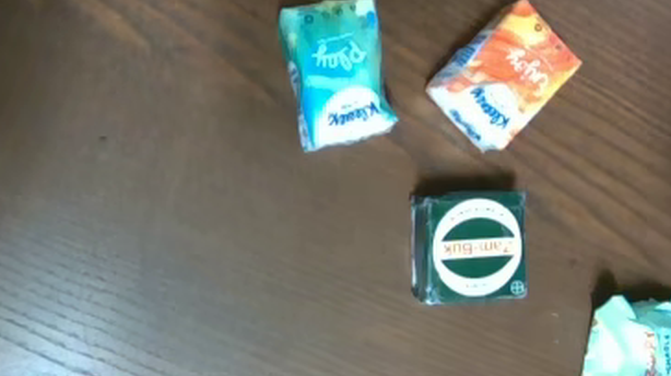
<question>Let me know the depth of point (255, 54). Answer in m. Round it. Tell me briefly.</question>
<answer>From the viewpoint of this photo, point (255, 54) is 0.34 m away.</answer>
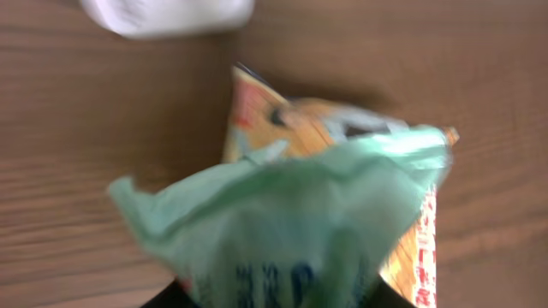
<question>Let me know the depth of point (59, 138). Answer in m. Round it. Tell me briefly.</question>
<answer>From the viewpoint of this photo, point (59, 138) is 0.16 m away.</answer>
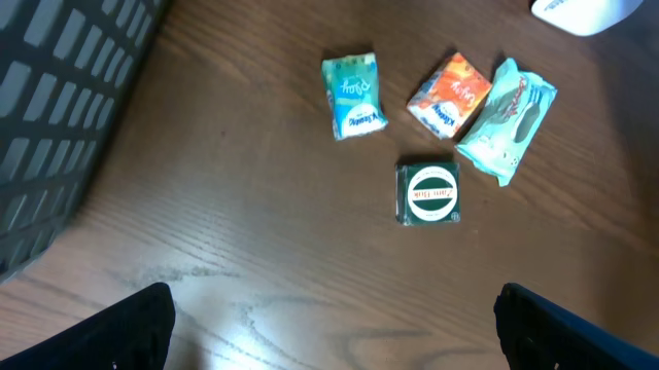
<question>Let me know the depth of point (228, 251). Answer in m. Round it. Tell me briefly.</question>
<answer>From the viewpoint of this photo, point (228, 251) is 0.33 m away.</answer>
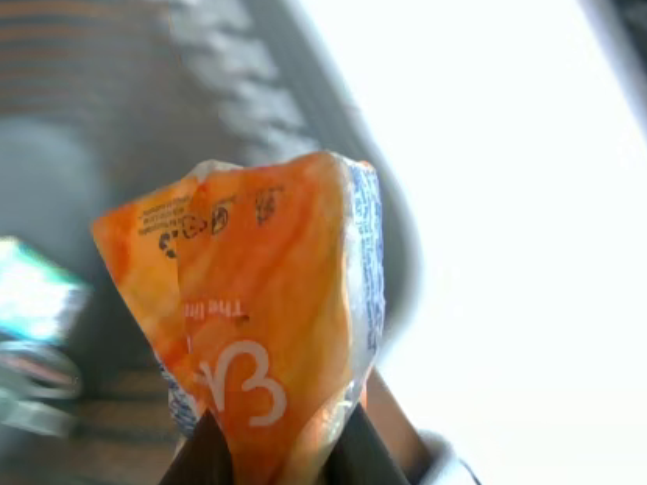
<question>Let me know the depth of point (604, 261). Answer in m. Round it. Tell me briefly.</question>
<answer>From the viewpoint of this photo, point (604, 261) is 0.49 m away.</answer>
